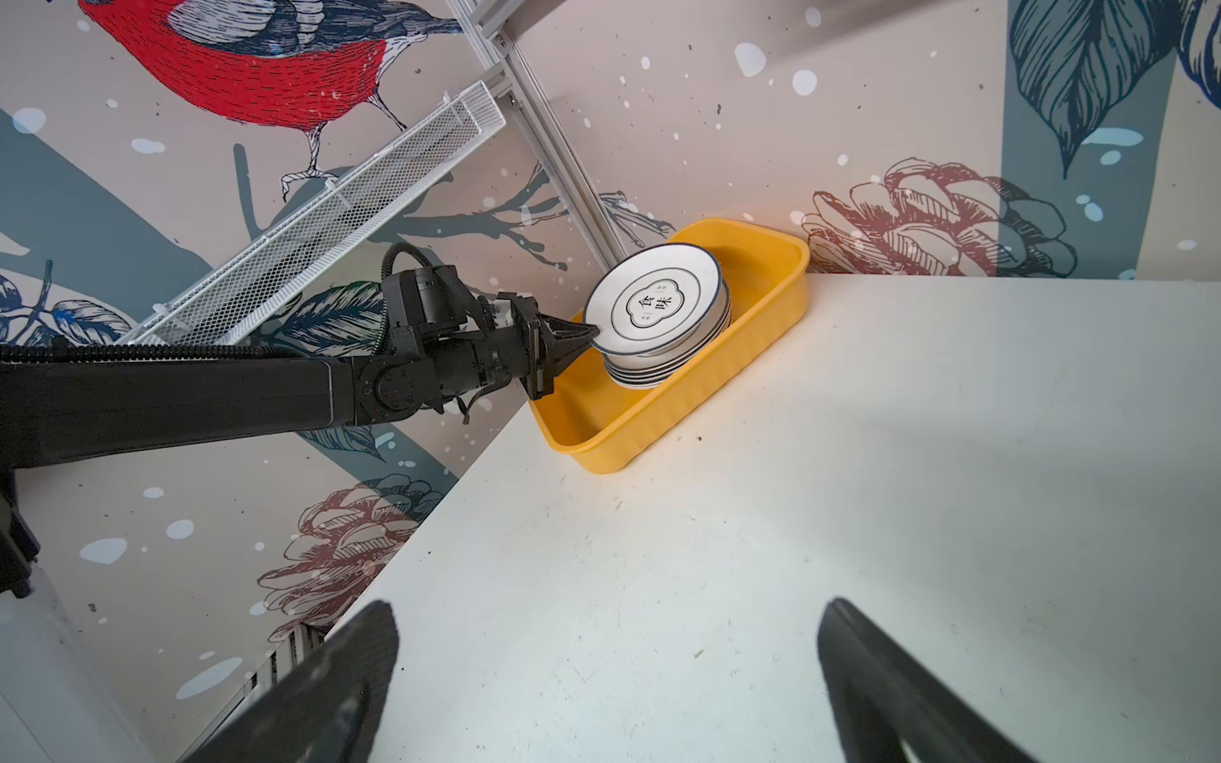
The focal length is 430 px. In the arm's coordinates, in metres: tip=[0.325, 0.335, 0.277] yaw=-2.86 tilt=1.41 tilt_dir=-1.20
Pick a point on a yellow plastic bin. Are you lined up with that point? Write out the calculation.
Yellow plastic bin: at (773, 297)
Where the gripper would land, going straight down: below the image
Gap right in the image: about 0.100 m
Gap up in the image: about 0.349 m
Image right, in the arm's axes = (cos(yaw), sin(yaw)) = (cos(-2.86), sin(-2.86)) = (-0.961, -0.278)
Image up, in the arm's axes = (-sin(yaw), cos(yaw)) = (0.278, -0.961)
Move = gap right * image right + gap up * image up = 0.100 * (-0.961, -0.278) + 0.349 * (0.278, -0.961) = (0.001, -0.363) m
New position = tip + move = (0.325, 0.335) + (0.001, -0.363) = (0.326, -0.028) m
Length of the move = sqrt(0.001^2 + (-0.363)^2) = 0.363 m
Lined up (within 0.02 m)? 0.363 >= 0.02, so no
